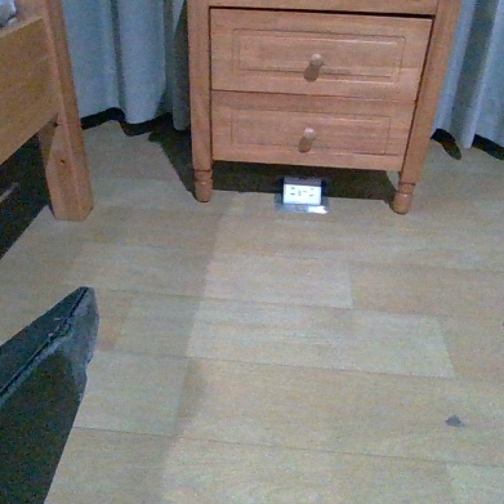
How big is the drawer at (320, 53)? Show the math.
Real size ~ 36.5 cm
Opposite edges: (212, 47), (423, 60)
Size in the image = sqrt((423 - 212)**2 + (60 - 47)**2) = 211 px
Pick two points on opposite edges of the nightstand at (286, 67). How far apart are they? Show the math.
Real size ~ 44.1 cm
Opposite edges: (189, 61), (443, 77)
Size in the image = sqrt((443 - 189)**2 + (77 - 61)**2) = 255 px
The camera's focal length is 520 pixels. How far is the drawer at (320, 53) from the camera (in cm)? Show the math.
Distance from the camera = focal length * real size / size in the image = 520 * 36.5 / 211 = 90.0 cm
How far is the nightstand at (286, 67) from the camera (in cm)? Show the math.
Distance from the camera = focal length * real size / size in the image = 520 * 44.1 / 255 = 89.9 cm
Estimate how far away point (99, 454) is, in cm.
60.5
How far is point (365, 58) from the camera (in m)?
0.891
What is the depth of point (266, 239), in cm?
99.1
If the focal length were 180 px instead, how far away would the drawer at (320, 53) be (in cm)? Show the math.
Distance from the camera = focal length * real size / size in the image = 180 * 36.5 / 211 = 31.1 cm
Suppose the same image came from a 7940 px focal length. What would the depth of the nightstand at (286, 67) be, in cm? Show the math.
Distance from the camera = focal length * real size / size in the image = 7940 * 44.1 / 255 = 1373.2 cm
